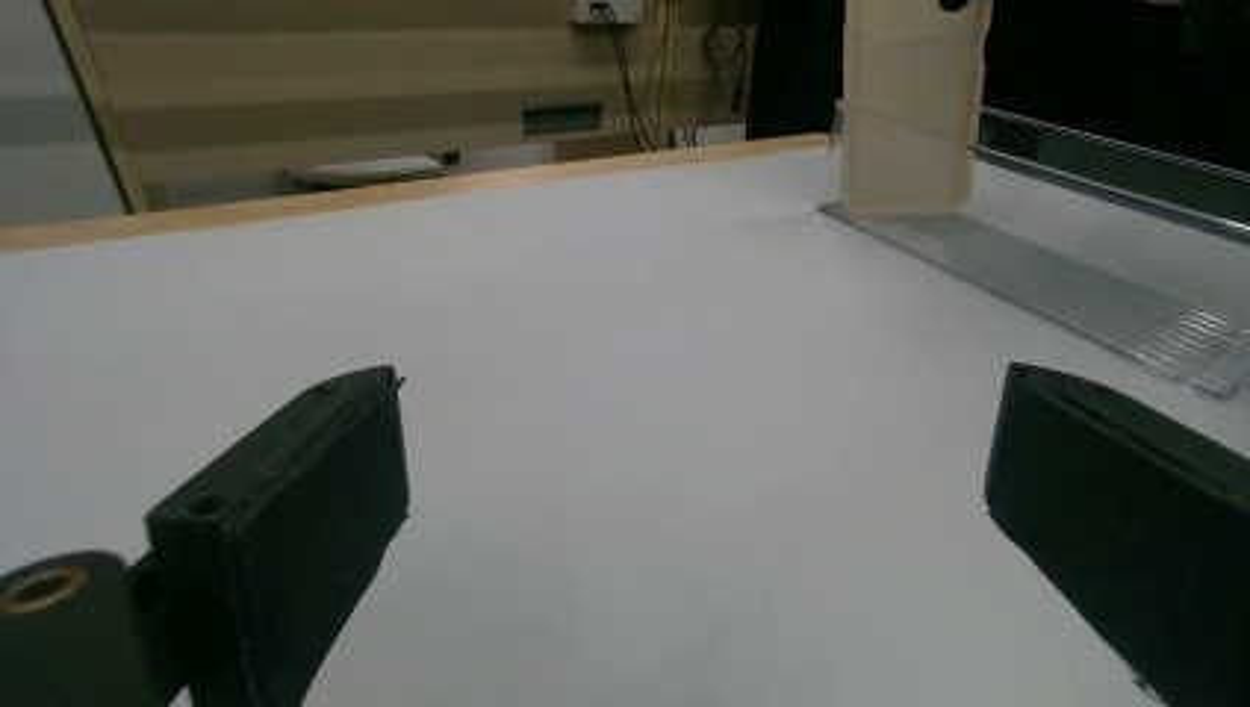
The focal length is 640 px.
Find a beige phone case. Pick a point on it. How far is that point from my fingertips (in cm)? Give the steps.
Where the fingertips would meet: at (680, 396), depth ≈ 11.4 cm
Beige phone case: at (912, 151), depth ≈ 41.0 cm
Forward = object depth - fingertip depth = 41.0 - 11.4 = 29.6 cm
Right of the fingertips ≈ 17.5 cm
Down from the fingertips ≈ -13.8 cm
Distance = √(forward² + right² + down²) = √(29.6² + 17.5² + (-13.8)²) = 37.1 cm
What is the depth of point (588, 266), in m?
0.353
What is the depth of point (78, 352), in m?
0.259
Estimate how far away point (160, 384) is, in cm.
24.6
